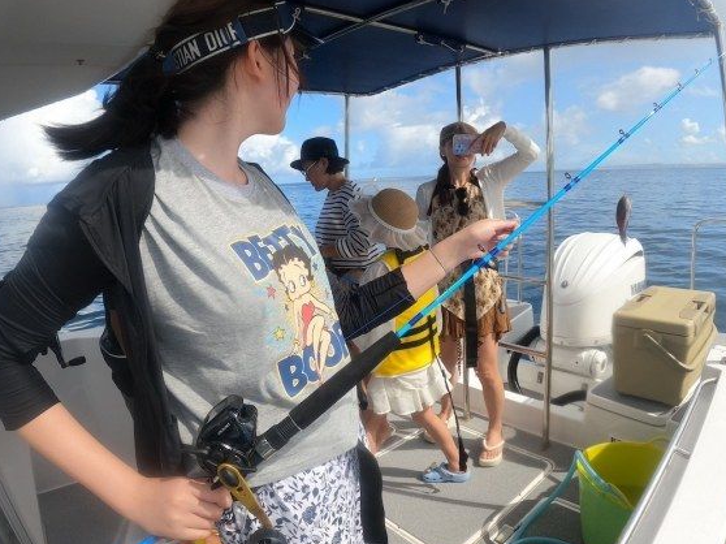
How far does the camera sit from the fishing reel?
Somewhere near 617 millimetres.
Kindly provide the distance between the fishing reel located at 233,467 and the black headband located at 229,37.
Close to 490 millimetres.
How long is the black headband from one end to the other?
It measures roughly 176 millimetres.
